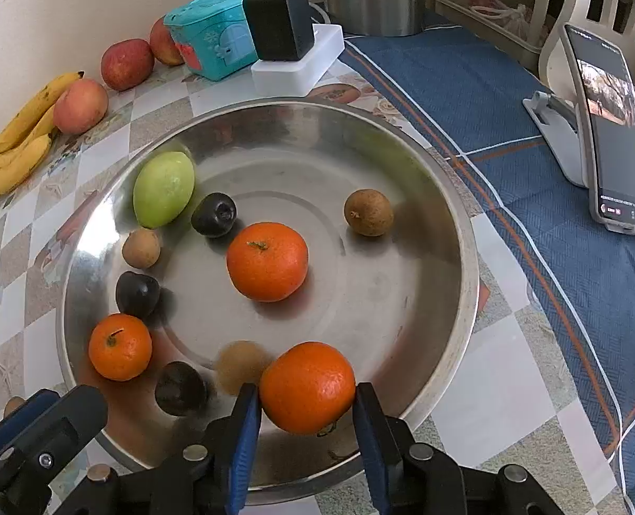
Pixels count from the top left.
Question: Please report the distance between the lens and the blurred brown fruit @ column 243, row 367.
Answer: approx. 15.1 cm

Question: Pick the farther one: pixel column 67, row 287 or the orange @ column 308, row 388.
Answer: pixel column 67, row 287

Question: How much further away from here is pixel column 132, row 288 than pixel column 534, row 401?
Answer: approx. 3.3 cm

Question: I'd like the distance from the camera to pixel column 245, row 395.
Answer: approx. 10.1 cm

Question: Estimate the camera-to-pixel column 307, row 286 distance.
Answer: approx. 16.9 cm

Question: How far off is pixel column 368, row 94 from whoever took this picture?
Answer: approx. 24.5 cm

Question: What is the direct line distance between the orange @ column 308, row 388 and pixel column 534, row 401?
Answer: approx. 12.2 cm

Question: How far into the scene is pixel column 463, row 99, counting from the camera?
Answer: approx. 23.8 cm

